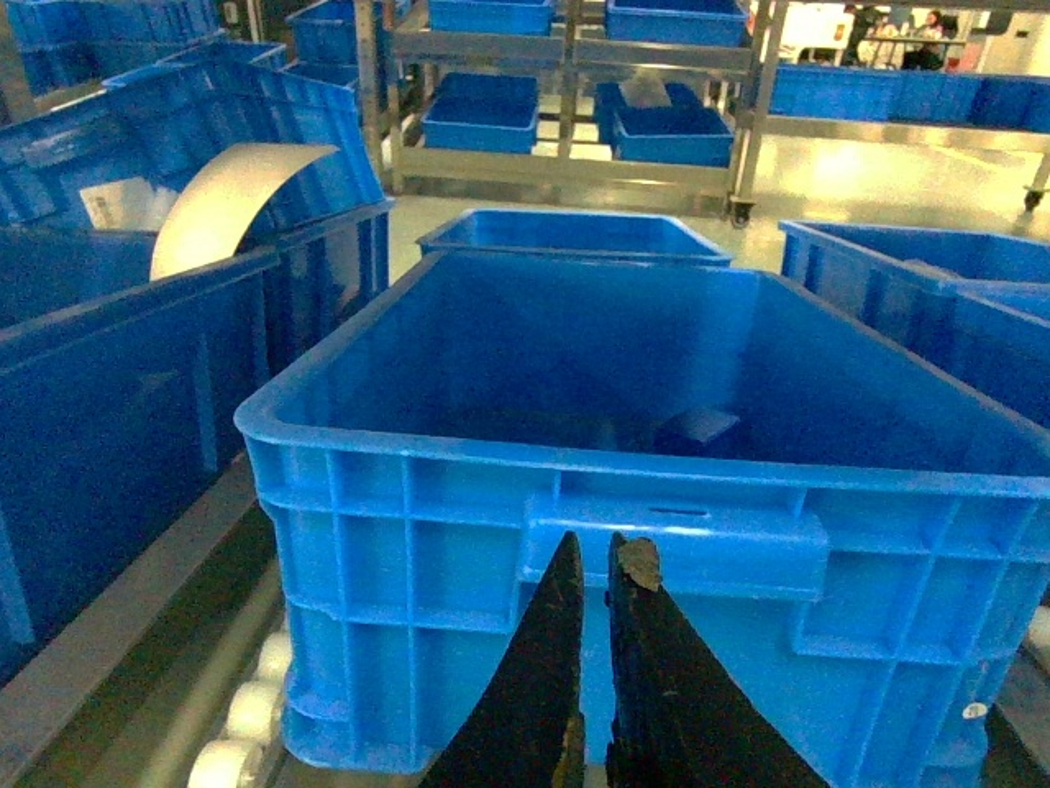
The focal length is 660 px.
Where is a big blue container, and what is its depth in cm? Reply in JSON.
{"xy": [602, 237], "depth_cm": 101.4}
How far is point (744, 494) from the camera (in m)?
0.22
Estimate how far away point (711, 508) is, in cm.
22.5
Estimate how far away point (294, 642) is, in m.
0.27
